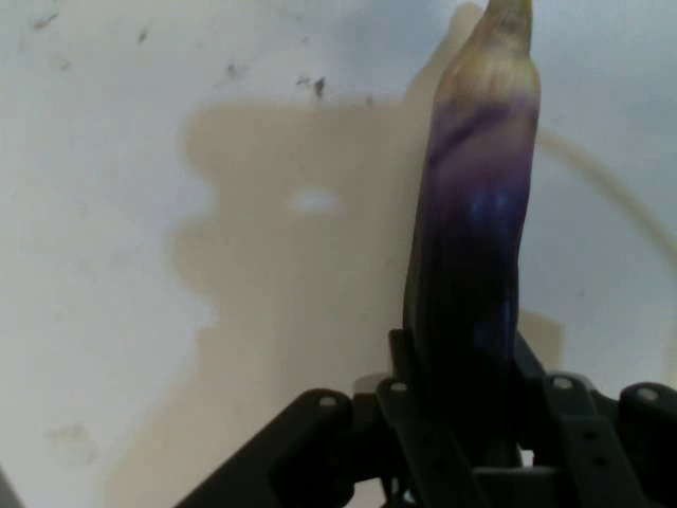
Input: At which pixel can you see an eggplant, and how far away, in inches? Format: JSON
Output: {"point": [475, 234], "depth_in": 6}
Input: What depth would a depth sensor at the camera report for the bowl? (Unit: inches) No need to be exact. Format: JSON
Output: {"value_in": null}
